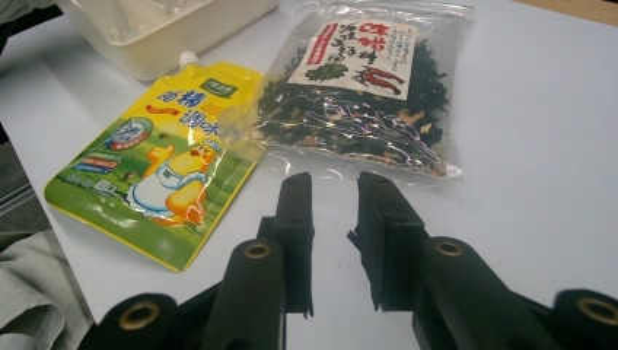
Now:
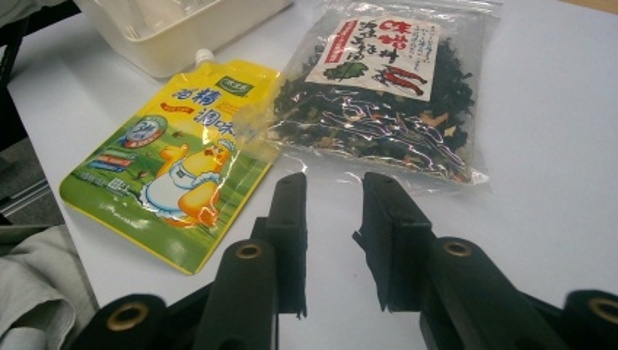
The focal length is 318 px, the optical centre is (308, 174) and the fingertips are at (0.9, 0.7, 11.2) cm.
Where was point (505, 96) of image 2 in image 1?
[477, 95]
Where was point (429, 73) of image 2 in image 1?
[406, 73]
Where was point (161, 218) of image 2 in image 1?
[148, 217]
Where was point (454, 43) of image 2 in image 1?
[430, 44]
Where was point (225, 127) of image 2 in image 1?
[210, 128]
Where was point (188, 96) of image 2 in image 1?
[173, 98]
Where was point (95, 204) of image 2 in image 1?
[82, 206]
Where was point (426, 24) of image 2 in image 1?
[403, 26]
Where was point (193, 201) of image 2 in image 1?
[180, 201]
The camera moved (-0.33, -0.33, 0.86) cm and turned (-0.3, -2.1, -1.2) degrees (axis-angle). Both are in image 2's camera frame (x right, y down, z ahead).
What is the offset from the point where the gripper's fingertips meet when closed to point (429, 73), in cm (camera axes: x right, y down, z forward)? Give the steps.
In image 1: (406, 73)
Lens distortion: small
With the camera's turn undone = (406, 73) rotated by (0.3, 2.1, 1.2) degrees = (421, 72)
Shift in x = 421 - 429 = -8 px, too small to triangulate
Depth ≈ 26.0 cm
Right of the camera ≈ 10.0 cm
Down from the camera ≈ -8.4 cm
Offset = (right, down, depth) - fingertips = (10.0, -8.4, 26.0) - (0.9, 0.7, 11.2) = (9.1, -9.1, 14.8) cm
Is that point where the fingertips would close? no
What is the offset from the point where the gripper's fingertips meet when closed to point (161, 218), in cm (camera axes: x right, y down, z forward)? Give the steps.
In image 1: (148, 217)
Lens distortion: small
With the camera's turn undone = (148, 217) rotated by (0.3, 2.1, 1.2) degrees = (162, 211)
Shift in y = 211 - 218 = -7 px, too small to triangulate
Depth ≈ 21.5 cm
Right of the camera = (x - centre x) * depth / focal length = (161 - 308) * 21.5 / 318 = -9.9 cm
Down from the camera = (y - centre y) * depth / focal length = (218 - 174) * 21.5 / 318 = 3.0 cm
Offset = (right, down, depth) - fingertips = (-9.9, 3.0, 21.5) - (0.9, 0.7, 11.2) = (-10.8, 2.3, 10.3) cm
Is that point where the fingertips would close? no
